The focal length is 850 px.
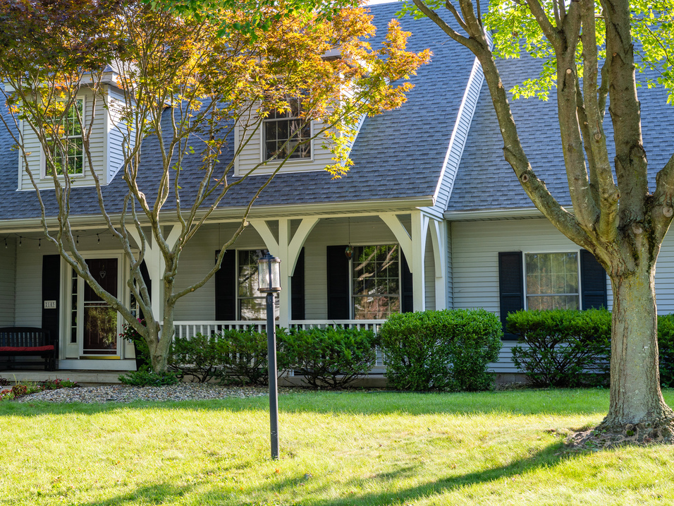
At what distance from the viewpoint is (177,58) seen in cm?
1188

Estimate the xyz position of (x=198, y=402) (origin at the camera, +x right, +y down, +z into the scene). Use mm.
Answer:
(-1806, 1944, 10976)

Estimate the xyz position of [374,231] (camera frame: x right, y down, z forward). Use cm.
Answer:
(66, -40, 1547)

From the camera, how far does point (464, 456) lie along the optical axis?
7267 mm

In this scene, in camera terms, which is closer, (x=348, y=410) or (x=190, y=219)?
(x=348, y=410)

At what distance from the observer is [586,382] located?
1345cm

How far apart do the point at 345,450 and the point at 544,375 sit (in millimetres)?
6619

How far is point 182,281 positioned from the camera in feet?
53.5

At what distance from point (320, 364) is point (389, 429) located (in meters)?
4.43

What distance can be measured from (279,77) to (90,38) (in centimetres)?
283

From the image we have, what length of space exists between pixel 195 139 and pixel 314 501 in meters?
11.6

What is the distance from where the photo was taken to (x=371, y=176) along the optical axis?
14086 millimetres

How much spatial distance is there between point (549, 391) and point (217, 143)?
6.28m

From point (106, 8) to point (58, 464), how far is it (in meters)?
6.68

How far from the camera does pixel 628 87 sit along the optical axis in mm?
7930

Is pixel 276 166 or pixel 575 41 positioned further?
pixel 276 166

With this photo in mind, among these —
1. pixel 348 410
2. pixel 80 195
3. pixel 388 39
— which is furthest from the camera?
pixel 80 195

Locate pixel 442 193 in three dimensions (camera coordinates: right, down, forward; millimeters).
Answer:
(1733, -990, 14277)

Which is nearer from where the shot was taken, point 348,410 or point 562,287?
point 348,410

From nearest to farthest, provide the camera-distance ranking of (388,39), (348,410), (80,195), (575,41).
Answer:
(575,41)
(348,410)
(388,39)
(80,195)

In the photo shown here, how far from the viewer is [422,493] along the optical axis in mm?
6126

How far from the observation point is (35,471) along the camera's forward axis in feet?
23.2

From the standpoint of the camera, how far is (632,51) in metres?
7.98
